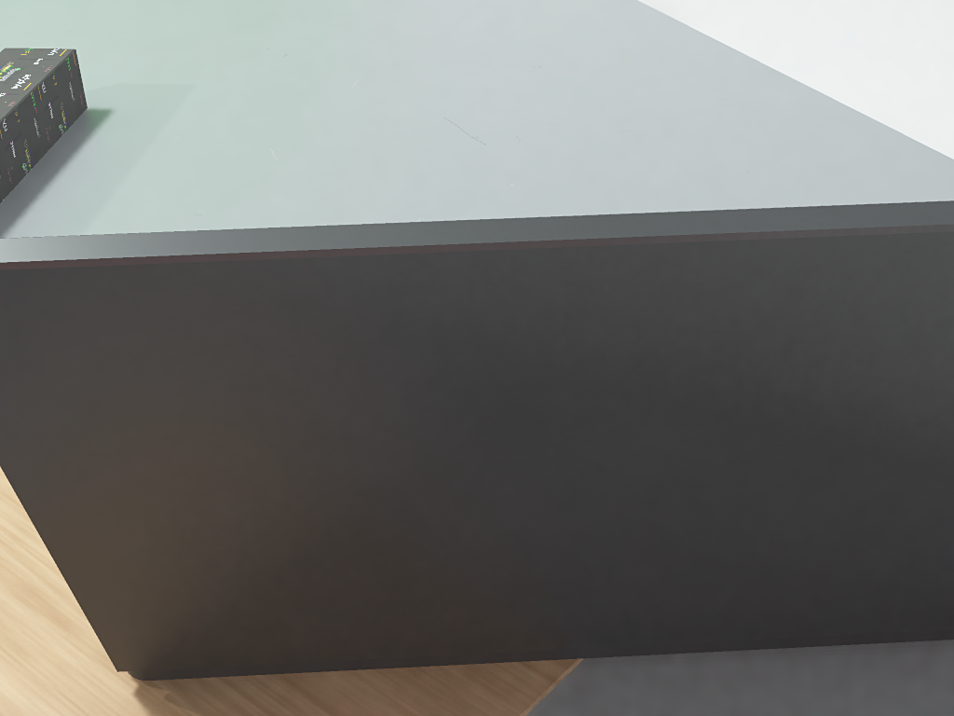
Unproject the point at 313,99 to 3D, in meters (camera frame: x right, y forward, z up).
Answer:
(-0.103, 0.804, 0.163)

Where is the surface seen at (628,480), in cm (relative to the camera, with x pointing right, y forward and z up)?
(3.7, 31.3, -3.0)

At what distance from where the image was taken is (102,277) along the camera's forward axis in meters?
0.242

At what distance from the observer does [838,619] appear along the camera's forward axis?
0.387 m

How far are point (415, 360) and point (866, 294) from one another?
0.093m

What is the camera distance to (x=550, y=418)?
28.9cm

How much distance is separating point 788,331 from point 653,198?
418 mm

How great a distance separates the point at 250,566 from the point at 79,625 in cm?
10.9

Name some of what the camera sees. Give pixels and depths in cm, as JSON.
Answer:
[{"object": "laptop", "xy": [489, 435], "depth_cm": 29.4}]

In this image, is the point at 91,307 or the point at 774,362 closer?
the point at 91,307

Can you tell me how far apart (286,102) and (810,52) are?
233.5 centimetres

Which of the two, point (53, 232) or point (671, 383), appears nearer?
point (671, 383)

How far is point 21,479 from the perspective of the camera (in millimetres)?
298

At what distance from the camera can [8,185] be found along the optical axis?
2.277 feet

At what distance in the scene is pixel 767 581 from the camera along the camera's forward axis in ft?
1.190

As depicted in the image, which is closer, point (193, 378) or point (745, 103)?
point (193, 378)

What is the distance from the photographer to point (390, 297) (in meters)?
0.252

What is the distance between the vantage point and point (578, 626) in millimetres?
380
